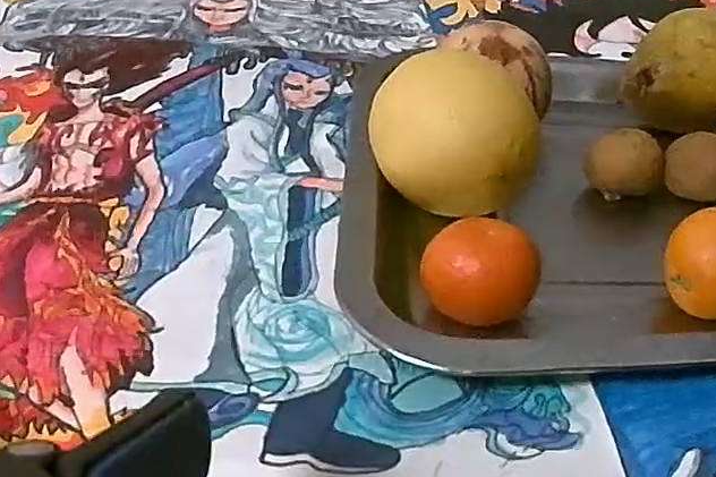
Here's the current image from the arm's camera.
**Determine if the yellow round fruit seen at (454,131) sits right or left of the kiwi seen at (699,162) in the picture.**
left

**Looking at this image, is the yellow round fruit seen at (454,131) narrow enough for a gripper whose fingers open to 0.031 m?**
nope

